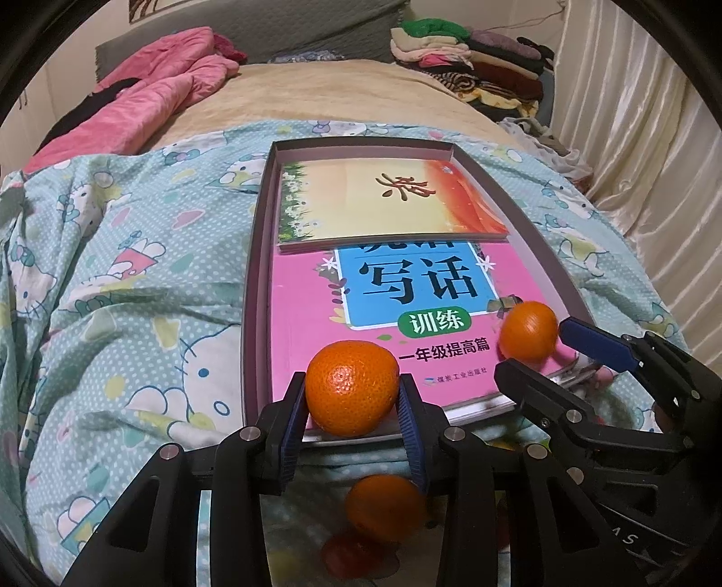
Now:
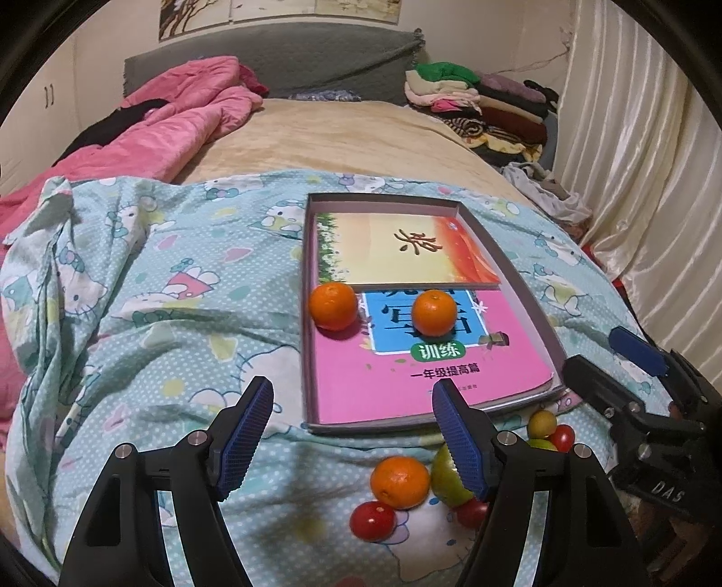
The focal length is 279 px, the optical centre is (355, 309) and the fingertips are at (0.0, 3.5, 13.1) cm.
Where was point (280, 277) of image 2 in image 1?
[231, 238]
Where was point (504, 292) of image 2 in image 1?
[514, 245]
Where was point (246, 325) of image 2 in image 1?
[187, 303]
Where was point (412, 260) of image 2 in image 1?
[398, 207]
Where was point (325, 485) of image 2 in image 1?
[283, 515]
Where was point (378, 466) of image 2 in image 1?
[353, 489]
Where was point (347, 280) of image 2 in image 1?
[314, 234]
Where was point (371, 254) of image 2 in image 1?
[346, 203]
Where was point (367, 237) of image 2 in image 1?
[342, 183]
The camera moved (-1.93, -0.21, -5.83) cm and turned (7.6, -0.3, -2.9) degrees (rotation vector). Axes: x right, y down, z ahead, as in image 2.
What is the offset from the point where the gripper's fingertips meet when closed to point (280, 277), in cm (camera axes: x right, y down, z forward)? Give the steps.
Match in image 1: (231, 238)
Lens distortion: too large to triangulate
Depth by eye ≈ 25.7 cm
Right of the camera ≈ -7.1 cm
Down from the camera ≈ -3.0 cm
From the fingertips = (right, down, depth) - fingertips = (-7.1, -3.0, 25.7) - (0.0, 3.5, 13.1) = (-7.1, -6.5, 12.6) cm
Between the fingers? no
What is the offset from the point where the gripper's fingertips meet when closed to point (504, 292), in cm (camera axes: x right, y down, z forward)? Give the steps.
Match in image 1: (514, 245)
Lens distortion: too large to triangulate
Depth by eye ≈ 28.6 cm
Right of the camera ≈ 17.0 cm
Down from the camera ≈ -2.0 cm
From the fingertips = (right, down, depth) - fingertips = (17.0, -2.0, 28.6) - (0.0, 3.5, 13.1) = (17.0, -5.5, 15.5) cm
Between the fingers? no
